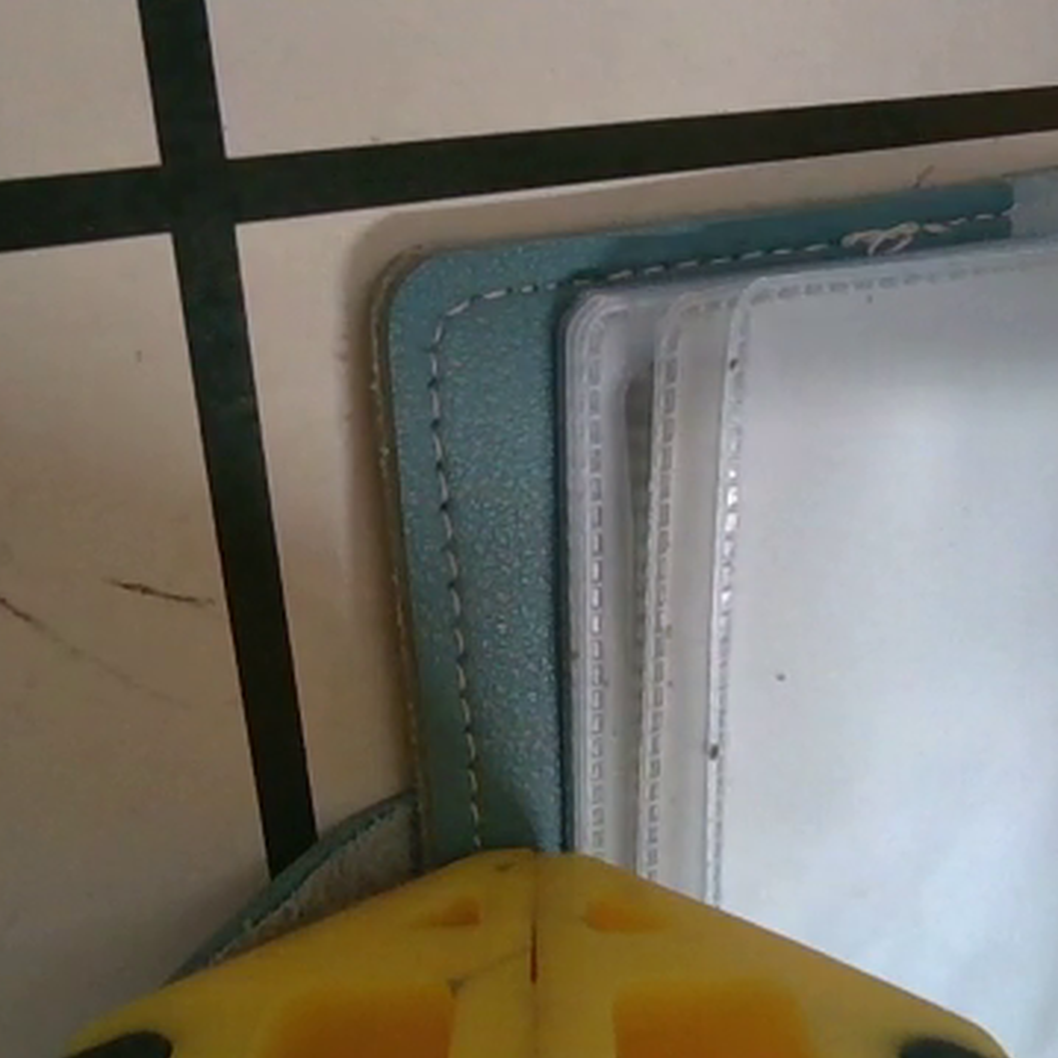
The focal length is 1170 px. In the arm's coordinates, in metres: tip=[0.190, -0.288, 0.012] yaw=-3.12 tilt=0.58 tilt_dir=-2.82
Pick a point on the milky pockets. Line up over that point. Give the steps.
Milky pockets: pixel (1050, 626)
Going straight down, the gripper lands at: (498, 879)
Gap right in the image ≈ 0.055 m
Gap up in the image ≈ 0.015 m
Image right, in the arm's axes = (cos(yaw), sin(yaw)) = (cos(-3.12), sin(-3.12)) = (-1.000, -0.022)
Image up, in the arm's axes = (-sin(yaw), cos(yaw)) = (0.022, -1.000)
Move = gap right × image right + gap up × image up = 0.055 × (-1.000, -0.022) + 0.015 × (0.022, -1.000) = (-0.055, -0.016) m
New position = tip + move = (0.190, -0.288) + (-0.055, -0.016) = (0.135, -0.304) m
Distance to move = √((-0.055)² + (-0.016)²) = 0.057 m
Already lined up (within 0.02 m)? 0.057 ≥ 0.02, so no
